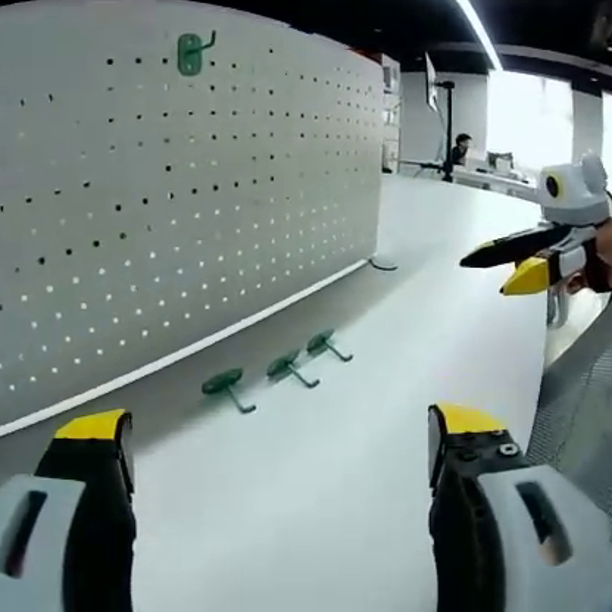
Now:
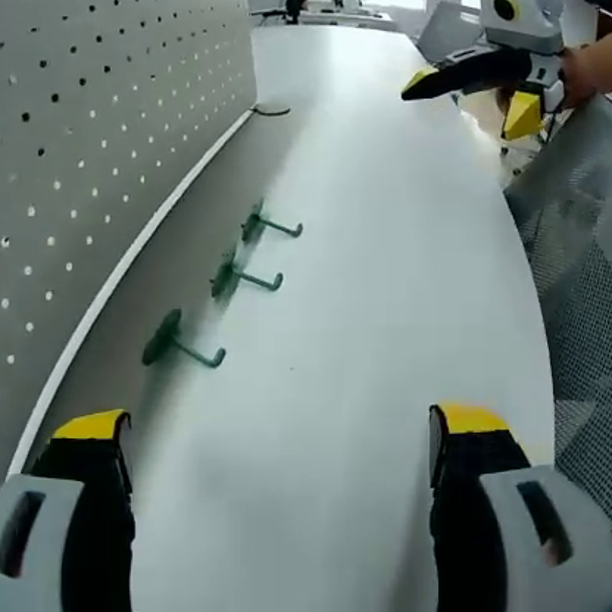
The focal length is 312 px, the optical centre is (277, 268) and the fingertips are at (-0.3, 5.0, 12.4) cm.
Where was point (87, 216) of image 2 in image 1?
[192, 300]
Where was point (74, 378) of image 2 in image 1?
[132, 387]
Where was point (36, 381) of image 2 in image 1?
[98, 379]
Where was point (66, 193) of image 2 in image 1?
[184, 279]
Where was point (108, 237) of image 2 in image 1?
[201, 319]
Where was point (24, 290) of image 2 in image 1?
[131, 320]
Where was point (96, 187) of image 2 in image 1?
[206, 283]
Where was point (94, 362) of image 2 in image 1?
[156, 384]
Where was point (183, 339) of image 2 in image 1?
[234, 390]
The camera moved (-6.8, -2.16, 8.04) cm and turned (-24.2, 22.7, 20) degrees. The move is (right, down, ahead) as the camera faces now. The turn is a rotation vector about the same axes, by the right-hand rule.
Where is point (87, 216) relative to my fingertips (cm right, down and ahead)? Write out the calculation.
Match in image 1: (192, 300)
Lens distortion: too large to triangulate
Depth by eye ≈ 19.2 cm
Right of the camera ≈ -13.6 cm
Down from the camera ≈ -3.7 cm
Offset = (right, down, depth) − fingertips = (-13.6, -3.7, 19.2) − (-0.3, 5.0, 12.4) = (-13.3, -8.7, 6.8) cm
Would closing now pinch that exact spot? no
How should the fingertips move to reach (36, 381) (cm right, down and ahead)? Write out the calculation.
Match in image 1: (98, 379)
Lens distortion: too large to triangulate
Depth by eye ≈ 15.6 cm
Right of the camera ≈ -16.6 cm
Down from the camera ≈ 7.8 cm
Offset = (right, down, depth) − fingertips = (-16.6, 7.8, 15.6) − (-0.3, 5.0, 12.4) = (-16.3, 2.8, 3.2) cm
Would closing now pinch that exact spot? no
